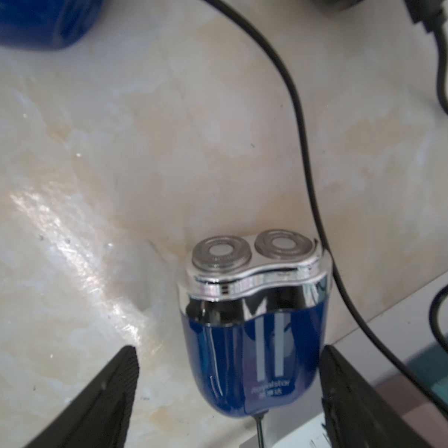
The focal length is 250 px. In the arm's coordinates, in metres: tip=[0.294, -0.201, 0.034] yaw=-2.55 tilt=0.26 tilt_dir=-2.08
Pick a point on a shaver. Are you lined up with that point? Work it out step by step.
Shaver: at (252, 325)
Spot straight below the gripper: (229, 360)
Error right in the image ≈ 0.006 m
Error up in the image ≈ 0.023 m
Image right, in the arm's axes = (cos(yaw), sin(yaw)) = (cos(-2.55), sin(-2.55)) = (-0.830, -0.558)
Image up, in the arm's axes = (-sin(yaw), cos(yaw)) = (0.558, -0.830)
Move = error right × image right + error up × image up = 0.006 × (-0.830, -0.558) + 0.023 × (0.558, -0.830) = (0.008, -0.022) m
Goal = tip + move = (0.294, -0.201) + (0.008, -0.022) = (0.302, -0.223) m
Distance to move = √(0.008² + (-0.022)²) = 0.023 m
Lined up (within 0.02 m)? 0.023 ≥ 0.02, so no
